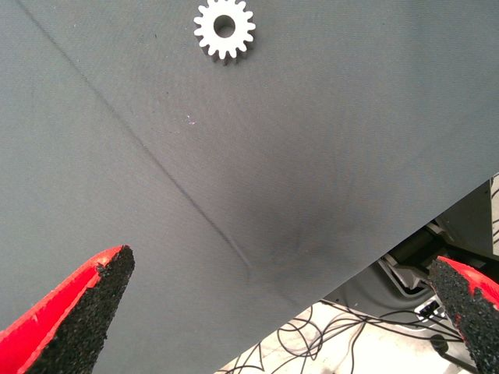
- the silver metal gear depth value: 20 centimetres
